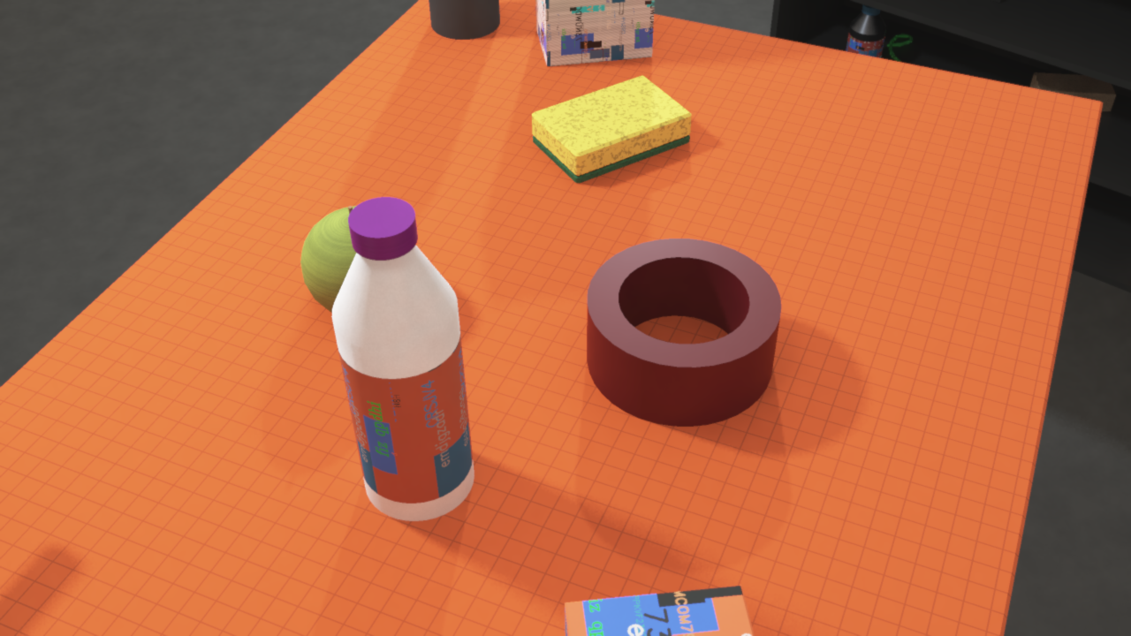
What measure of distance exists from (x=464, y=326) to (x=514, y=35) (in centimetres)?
36.3

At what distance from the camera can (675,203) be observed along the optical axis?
837mm

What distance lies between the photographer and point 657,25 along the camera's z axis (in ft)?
3.359

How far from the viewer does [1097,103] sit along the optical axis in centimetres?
92.5

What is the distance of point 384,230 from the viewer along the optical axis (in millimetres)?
527

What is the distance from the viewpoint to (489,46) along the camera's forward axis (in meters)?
1.001

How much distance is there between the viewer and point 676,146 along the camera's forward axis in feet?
2.906

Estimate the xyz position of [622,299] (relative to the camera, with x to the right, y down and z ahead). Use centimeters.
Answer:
(3.4, -1.1, 71.1)

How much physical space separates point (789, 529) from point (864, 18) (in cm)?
157.6

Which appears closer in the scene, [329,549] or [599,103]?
[329,549]

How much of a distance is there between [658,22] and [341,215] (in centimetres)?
41.8

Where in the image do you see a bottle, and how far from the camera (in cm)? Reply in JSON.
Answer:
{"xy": [403, 367], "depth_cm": 55.7}

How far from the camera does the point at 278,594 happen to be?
60.1 cm

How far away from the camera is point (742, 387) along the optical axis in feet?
2.210

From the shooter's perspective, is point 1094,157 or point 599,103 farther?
point 1094,157

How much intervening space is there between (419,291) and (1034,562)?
4.146ft

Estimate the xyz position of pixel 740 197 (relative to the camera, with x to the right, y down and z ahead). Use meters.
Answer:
(0.123, -0.085, 0.842)

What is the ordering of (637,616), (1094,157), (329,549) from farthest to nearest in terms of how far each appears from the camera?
(1094,157) → (329,549) → (637,616)
